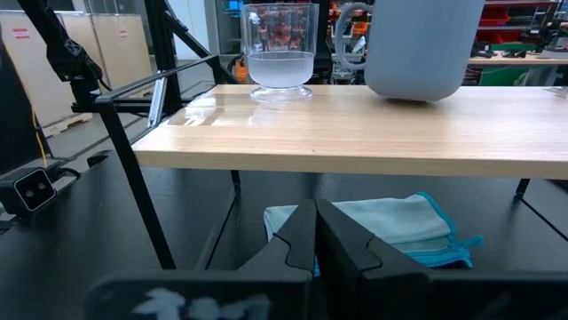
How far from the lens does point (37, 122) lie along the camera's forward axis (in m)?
2.325

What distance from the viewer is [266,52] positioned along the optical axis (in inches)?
10.65

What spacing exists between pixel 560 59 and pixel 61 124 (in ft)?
14.002

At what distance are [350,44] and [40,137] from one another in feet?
8.527

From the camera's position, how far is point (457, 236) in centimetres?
32.1

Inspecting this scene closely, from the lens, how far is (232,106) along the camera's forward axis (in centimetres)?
27.0

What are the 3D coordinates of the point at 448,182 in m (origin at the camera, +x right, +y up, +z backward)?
(0.246, -0.031, -0.425)

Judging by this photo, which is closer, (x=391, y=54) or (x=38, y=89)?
(x=391, y=54)

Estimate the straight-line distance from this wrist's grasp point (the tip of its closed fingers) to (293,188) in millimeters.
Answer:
311

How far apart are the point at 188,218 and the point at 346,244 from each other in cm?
32.1

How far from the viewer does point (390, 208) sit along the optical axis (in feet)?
1.151

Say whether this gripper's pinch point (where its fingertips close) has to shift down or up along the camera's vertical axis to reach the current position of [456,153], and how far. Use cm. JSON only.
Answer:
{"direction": "up", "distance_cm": 2.4}

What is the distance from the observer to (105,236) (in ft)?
1.065

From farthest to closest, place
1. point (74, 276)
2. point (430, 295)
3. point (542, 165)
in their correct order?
point (74, 276) → point (542, 165) → point (430, 295)

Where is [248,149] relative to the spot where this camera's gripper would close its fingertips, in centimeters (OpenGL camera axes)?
(-3.3, 2.6, -7.3)

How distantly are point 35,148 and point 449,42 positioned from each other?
116.15 inches

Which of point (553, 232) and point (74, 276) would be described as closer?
point (74, 276)

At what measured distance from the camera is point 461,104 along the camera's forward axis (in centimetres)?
26.5

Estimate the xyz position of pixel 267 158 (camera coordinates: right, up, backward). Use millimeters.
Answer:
(-10, 2, -178)

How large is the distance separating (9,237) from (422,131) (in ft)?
1.455

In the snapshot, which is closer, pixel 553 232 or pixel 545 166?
pixel 545 166

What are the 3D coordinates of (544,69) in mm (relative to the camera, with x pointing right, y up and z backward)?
(2136, 755, -2325)

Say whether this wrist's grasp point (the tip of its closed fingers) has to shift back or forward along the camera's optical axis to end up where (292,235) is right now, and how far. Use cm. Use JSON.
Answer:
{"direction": "back", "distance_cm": 3.5}

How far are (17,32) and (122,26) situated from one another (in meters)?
1.116

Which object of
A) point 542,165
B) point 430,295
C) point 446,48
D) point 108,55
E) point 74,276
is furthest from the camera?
point 108,55

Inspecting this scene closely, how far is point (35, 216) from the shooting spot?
0.358 m

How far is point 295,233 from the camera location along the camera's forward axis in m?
0.075
